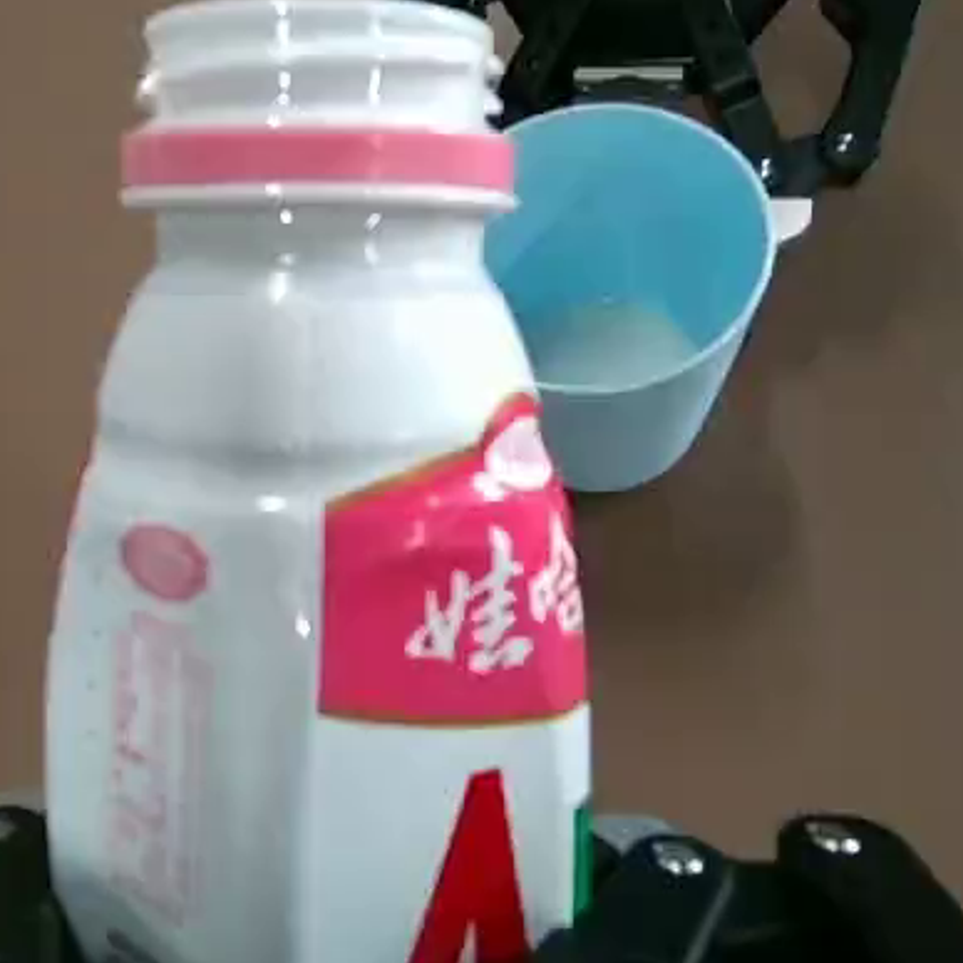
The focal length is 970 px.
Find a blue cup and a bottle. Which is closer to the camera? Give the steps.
Blue cup: at (631, 256), depth ≈ 26.1 cm
Bottle: at (318, 733), depth ≈ 8.5 cm
Compare the depths: 8.5 < 26.1
Closer: bottle
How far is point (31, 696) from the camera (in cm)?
28.1
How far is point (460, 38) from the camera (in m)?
0.092
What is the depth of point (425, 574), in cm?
8.4
